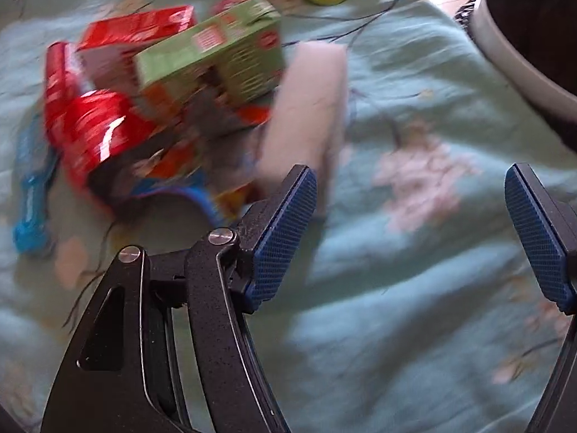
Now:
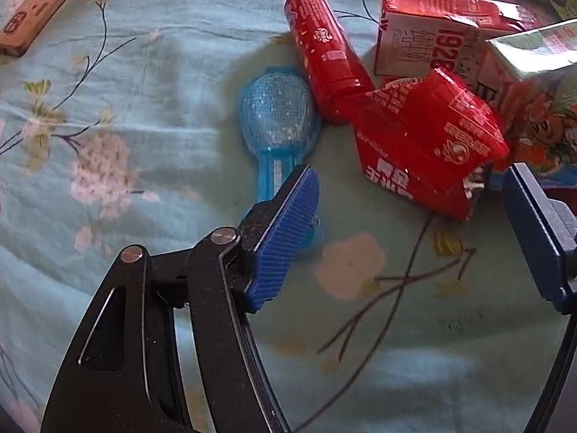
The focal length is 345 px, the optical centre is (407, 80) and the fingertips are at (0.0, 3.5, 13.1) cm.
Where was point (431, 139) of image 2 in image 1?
[71, 157]
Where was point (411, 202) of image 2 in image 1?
[103, 209]
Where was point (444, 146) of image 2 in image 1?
[74, 163]
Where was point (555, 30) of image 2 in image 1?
[213, 21]
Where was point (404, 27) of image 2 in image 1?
[99, 57]
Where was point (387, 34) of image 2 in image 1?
[90, 67]
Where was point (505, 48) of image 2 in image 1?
[146, 58]
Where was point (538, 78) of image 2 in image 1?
[169, 81]
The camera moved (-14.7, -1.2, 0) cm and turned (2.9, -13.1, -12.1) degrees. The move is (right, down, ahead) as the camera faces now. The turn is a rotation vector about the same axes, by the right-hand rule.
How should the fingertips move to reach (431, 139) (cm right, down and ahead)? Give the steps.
Same point in image 1: (71, 157)
Lens distortion: too large to triangulate
Depth by eye ≈ 13.4 cm
Right of the camera = (x - centre x) * depth / focal length = (431 - 407) * 13.4 / 345 = 0.9 cm
Down from the camera = (y - centre y) * depth / focal length = (139 - 80) * 13.4 / 345 = 2.3 cm
From the fingertips = (right, down, depth) - fingertips = (0.9, 2.3, 13.4) - (0.0, 3.5, 13.1) = (0.9, -1.2, 0.3) cm
Would closing now pinch that exact spot? maybe
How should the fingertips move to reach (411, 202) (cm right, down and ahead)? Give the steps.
Same point in image 1: (103, 209)
Lens distortion: too large to triangulate
Depth by eye ≈ 15.3 cm
Right of the camera ≈ 0.2 cm
Down from the camera ≈ 5.7 cm
From the fingertips = (right, down, depth) - fingertips = (0.2, 5.7, 15.3) - (0.0, 3.5, 13.1) = (0.2, 2.2, 2.2) cm
Would closing now pinch that exact spot? no
